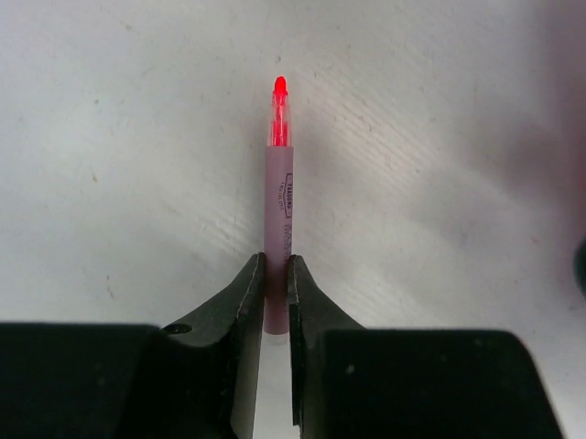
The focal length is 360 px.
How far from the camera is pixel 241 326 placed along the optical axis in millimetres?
81

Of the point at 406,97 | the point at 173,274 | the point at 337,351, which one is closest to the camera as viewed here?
the point at 337,351

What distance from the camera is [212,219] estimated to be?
167mm

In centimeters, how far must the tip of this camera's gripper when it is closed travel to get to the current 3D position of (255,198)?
3.4

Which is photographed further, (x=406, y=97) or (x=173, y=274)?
(x=173, y=274)

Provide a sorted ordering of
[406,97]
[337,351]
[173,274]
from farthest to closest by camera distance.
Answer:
[173,274] → [406,97] → [337,351]

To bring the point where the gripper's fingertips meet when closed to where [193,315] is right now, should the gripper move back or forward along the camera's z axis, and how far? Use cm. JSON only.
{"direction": "back", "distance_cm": 6.4}

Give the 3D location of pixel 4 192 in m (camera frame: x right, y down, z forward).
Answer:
(-0.137, -0.015, 0.168)

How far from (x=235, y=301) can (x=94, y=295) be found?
0.119 metres

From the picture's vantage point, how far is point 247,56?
0.498 ft

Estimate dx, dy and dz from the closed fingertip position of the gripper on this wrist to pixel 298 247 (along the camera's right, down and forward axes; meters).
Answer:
(0.008, -0.006, 0.020)

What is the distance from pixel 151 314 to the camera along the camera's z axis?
17.9 centimetres

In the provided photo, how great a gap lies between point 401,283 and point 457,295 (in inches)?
1.10

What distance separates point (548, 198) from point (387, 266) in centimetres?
7.8

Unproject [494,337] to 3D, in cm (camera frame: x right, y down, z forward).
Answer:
(1.9, 1.1, 3.4)

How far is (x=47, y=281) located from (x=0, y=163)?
2.35 inches

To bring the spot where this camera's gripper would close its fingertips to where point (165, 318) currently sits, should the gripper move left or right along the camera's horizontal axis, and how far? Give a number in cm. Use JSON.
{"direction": "left", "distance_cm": 5.8}

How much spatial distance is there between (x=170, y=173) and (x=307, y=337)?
0.121 metres

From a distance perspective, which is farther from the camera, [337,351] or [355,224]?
[355,224]

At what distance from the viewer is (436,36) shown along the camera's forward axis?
148 millimetres

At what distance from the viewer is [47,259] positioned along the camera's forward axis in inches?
6.86

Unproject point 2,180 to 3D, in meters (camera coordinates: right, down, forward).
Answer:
(-0.137, -0.021, 0.167)

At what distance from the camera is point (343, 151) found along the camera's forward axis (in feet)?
0.522

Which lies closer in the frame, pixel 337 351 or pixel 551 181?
pixel 337 351

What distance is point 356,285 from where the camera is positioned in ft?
0.565

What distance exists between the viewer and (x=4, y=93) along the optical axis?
0.519 feet

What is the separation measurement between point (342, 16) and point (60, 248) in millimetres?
168
